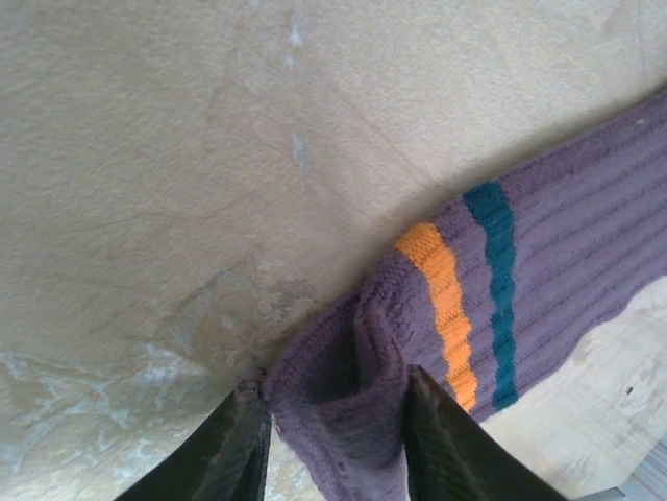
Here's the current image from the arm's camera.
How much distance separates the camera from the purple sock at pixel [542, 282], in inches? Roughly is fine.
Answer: 5 inches or so.
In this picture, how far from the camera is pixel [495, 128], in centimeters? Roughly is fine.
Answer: Roughly 10 centimeters.
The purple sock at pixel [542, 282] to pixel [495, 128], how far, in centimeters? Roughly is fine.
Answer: About 5 centimeters, straight-line.
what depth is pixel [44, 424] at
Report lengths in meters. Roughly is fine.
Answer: It's 0.08 meters away.
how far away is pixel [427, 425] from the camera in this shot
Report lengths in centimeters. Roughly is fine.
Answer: 7 centimeters, roughly.
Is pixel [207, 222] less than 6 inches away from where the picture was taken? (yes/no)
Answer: yes
